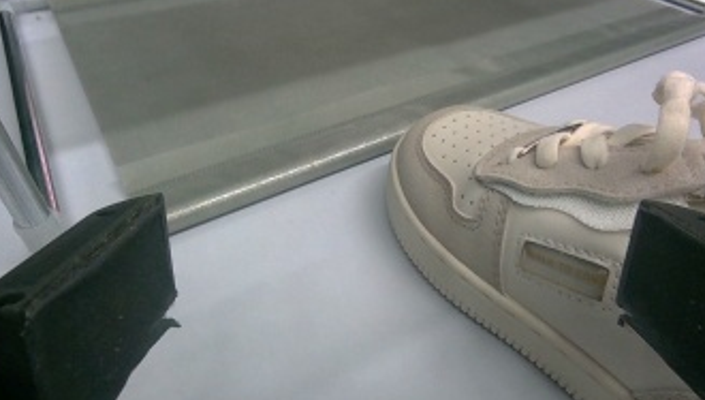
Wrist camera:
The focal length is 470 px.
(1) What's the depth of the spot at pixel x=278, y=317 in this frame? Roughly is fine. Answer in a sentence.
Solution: The photo places the spot at pixel x=278, y=317 at a depth of 16 cm.
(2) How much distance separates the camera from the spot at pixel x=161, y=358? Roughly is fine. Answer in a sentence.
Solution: Along the camera's viewing axis, the spot at pixel x=161, y=358 is 14 cm out.
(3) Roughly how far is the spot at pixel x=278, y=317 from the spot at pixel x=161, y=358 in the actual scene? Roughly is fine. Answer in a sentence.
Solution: distance from the spot at pixel x=278, y=317 to the spot at pixel x=161, y=358 is roughly 4 cm
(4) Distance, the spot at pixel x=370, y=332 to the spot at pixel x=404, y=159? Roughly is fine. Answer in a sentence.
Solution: The 3D distance between the spot at pixel x=370, y=332 and the spot at pixel x=404, y=159 comes to 6 cm.
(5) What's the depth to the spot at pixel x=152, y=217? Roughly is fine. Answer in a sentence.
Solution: The distance from the camera to the spot at pixel x=152, y=217 is 8 cm.
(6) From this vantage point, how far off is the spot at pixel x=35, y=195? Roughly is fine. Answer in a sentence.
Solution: The range from the camera to the spot at pixel x=35, y=195 is 14 cm.
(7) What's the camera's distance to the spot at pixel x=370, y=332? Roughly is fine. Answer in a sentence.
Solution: The distance from the camera to the spot at pixel x=370, y=332 is 15 cm.
